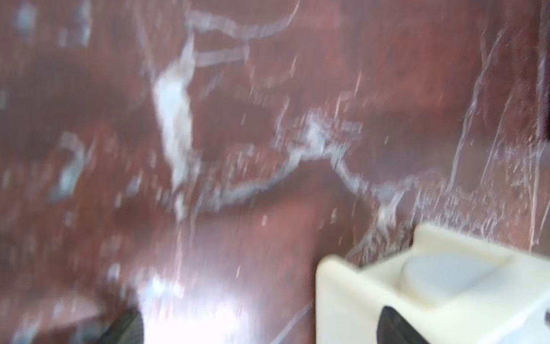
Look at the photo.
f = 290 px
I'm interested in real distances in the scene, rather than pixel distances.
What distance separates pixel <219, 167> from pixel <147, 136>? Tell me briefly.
Close to 26 mm.
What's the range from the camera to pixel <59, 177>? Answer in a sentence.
Its depth is about 77 mm.
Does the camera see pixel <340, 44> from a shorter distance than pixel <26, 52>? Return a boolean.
False
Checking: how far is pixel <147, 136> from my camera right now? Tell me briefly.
Looks like 88 mm.
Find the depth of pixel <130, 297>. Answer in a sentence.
The depth is 94 mm.
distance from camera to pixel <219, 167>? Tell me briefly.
Somewhere near 103 mm.
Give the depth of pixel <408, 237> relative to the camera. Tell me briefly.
Looks like 175 mm.
